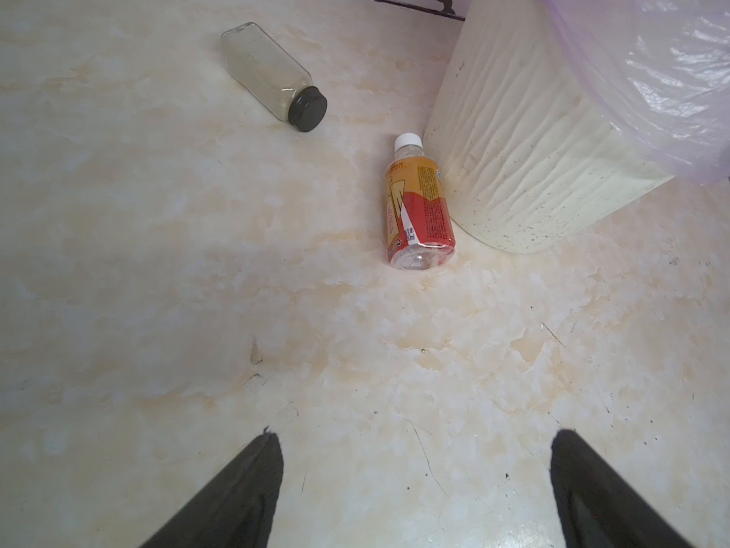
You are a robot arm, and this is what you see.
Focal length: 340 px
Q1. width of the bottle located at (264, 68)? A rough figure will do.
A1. 5 cm

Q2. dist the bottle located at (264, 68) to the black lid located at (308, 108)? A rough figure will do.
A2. 5 cm

